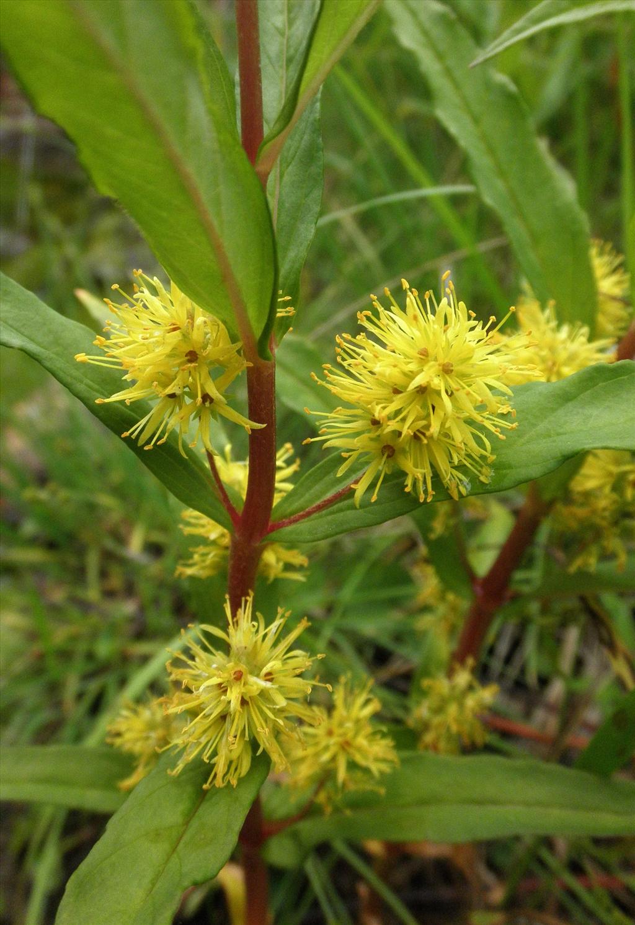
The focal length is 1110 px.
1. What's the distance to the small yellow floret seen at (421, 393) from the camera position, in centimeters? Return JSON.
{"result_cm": 11.1}
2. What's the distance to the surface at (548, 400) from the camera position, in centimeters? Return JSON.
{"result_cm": 11.3}
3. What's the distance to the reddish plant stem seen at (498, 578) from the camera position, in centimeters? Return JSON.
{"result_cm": 14.6}
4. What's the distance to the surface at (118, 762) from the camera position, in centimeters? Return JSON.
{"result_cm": 13.7}
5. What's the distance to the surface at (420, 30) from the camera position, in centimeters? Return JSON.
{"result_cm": 15.0}
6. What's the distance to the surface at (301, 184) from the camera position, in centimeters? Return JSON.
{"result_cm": 11.7}
